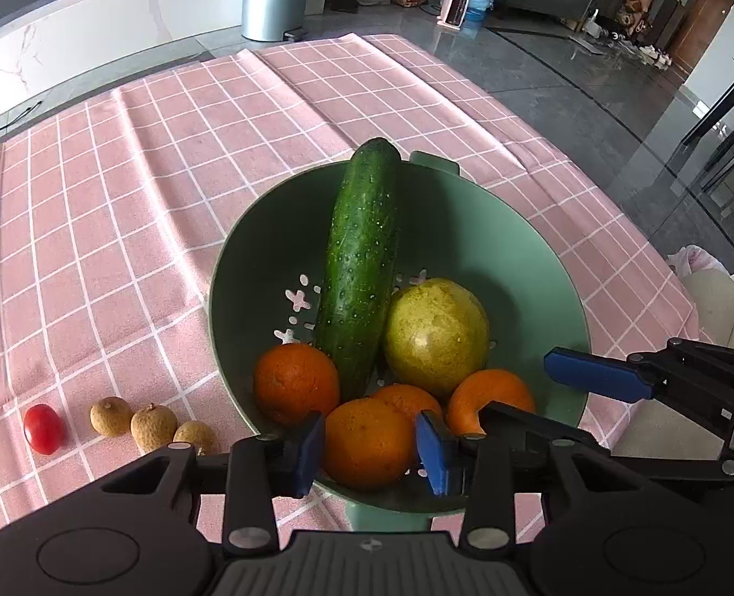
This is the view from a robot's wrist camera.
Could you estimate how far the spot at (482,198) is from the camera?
approx. 24.2 cm
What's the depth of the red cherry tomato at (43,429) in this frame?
approx. 16.8 cm
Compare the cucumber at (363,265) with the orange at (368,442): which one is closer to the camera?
the orange
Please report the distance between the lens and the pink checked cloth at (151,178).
approx. 29.8 cm
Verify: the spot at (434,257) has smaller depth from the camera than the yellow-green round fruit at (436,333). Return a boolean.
false
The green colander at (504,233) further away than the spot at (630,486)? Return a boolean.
true
